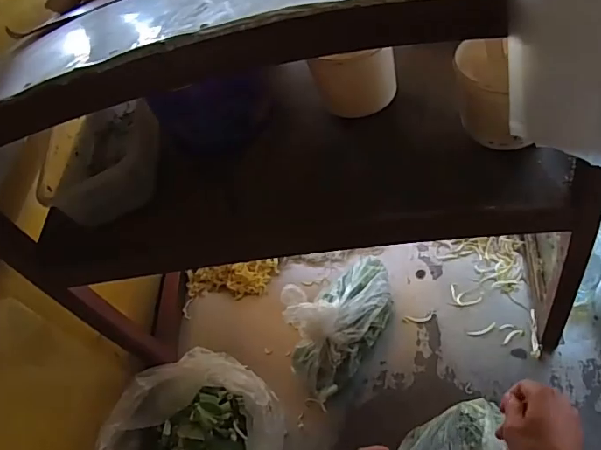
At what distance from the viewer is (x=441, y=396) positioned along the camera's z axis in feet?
2.03

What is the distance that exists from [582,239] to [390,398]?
0.32m

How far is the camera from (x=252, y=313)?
2.546ft

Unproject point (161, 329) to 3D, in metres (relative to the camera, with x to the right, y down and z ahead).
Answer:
(-0.206, 0.146, 0.765)

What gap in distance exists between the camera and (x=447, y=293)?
2.276ft

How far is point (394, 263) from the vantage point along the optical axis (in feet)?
2.43

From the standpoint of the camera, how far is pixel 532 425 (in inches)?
16.46

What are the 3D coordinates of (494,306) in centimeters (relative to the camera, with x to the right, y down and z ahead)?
(25.2, 10.3, 66.8)

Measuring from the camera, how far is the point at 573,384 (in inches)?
22.80

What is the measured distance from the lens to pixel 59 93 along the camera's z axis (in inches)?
12.29

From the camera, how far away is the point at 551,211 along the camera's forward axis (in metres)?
0.40

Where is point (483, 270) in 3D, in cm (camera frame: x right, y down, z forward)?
(24.6, 5.8, 70.1)

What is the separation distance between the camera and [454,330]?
662mm
